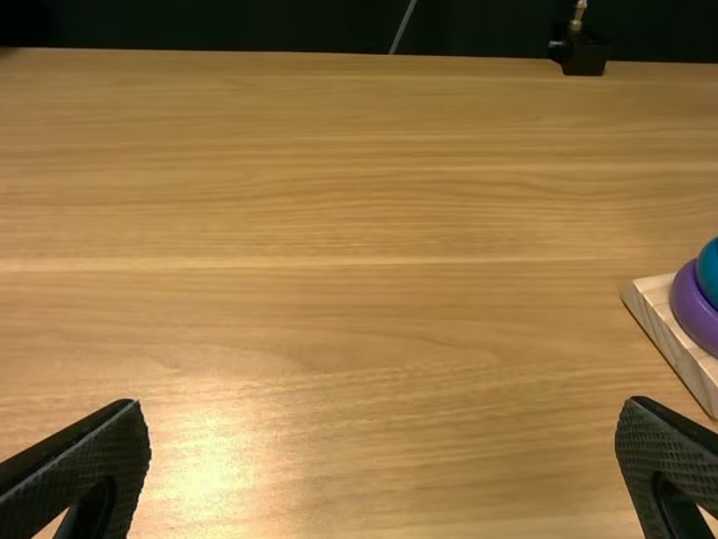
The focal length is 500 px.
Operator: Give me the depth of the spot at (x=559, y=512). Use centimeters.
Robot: Somewhere near 20.4 centimeters.
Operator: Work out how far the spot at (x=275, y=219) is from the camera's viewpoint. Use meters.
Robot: I'd say 0.343 meters.
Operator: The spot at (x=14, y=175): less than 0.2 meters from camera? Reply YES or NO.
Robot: NO
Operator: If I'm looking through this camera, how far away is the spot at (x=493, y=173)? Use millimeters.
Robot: About 392 millimeters.
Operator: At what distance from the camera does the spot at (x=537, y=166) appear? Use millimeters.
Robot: About 402 millimeters from the camera.
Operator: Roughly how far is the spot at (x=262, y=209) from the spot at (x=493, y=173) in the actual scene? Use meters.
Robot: Around 0.182 meters.
